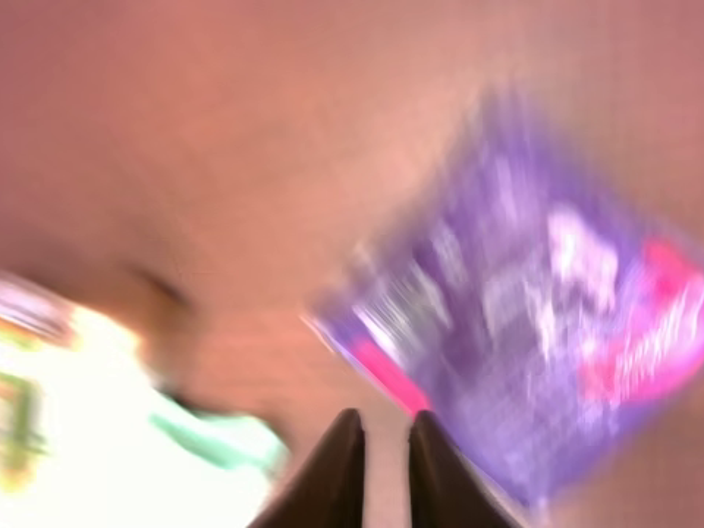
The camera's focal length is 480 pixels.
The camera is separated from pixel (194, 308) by 11in.
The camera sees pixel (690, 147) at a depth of 8in.
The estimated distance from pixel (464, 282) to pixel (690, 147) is 5in.
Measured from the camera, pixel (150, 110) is 10in away.
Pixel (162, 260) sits 11in from the camera.
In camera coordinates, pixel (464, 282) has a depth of 9in.
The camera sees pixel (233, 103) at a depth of 10in.
